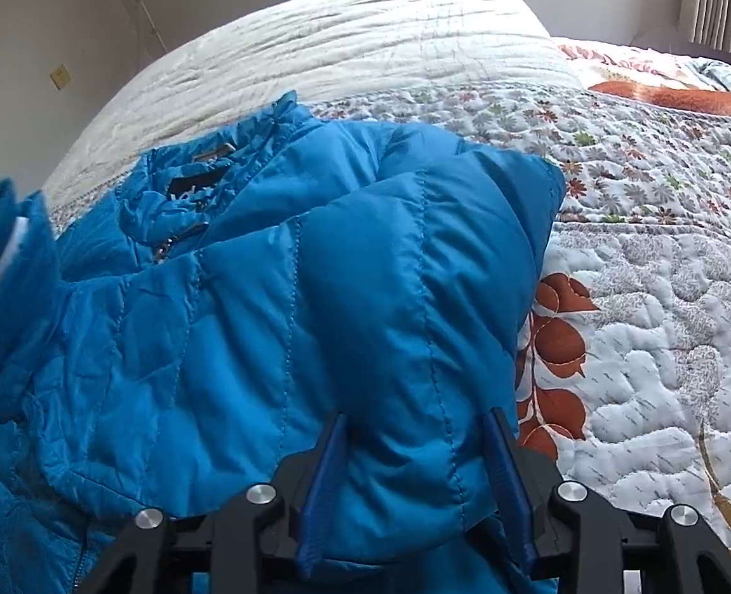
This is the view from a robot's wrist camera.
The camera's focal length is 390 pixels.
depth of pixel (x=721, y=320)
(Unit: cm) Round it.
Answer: 13
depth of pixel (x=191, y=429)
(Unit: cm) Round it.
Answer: 13
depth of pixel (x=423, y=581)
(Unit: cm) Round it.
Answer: 10
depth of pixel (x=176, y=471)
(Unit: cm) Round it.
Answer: 12
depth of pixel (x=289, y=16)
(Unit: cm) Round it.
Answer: 60
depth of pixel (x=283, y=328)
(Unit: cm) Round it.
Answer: 13
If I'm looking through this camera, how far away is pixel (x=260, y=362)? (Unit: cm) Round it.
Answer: 13
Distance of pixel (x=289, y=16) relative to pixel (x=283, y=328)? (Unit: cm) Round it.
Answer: 73
